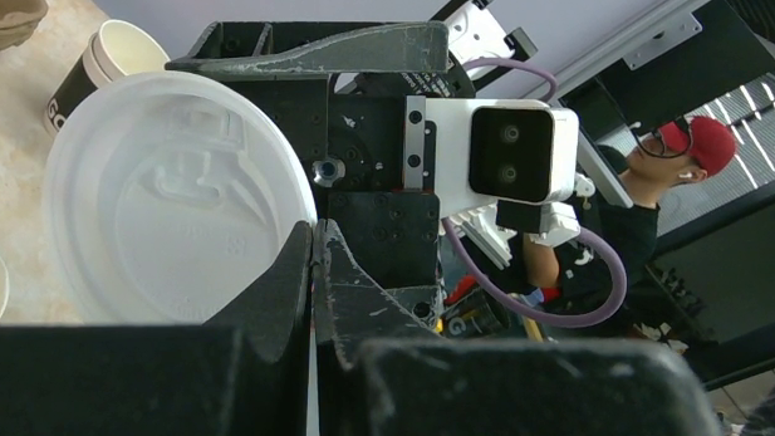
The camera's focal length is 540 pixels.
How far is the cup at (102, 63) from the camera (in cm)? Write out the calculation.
Actual span ≈ 11.5 cm
Endpoints: (53, 94), (149, 35)
Span in the image = sqrt((149 - 53)^2 + (94 - 35)^2) = 113 px
Distance from the camera = focal length * actual span / span in the image = 540 * 11.5 / 113 = 55.0 cm
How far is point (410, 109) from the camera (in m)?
0.248
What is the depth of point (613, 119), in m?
0.948
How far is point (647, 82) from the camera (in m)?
0.905
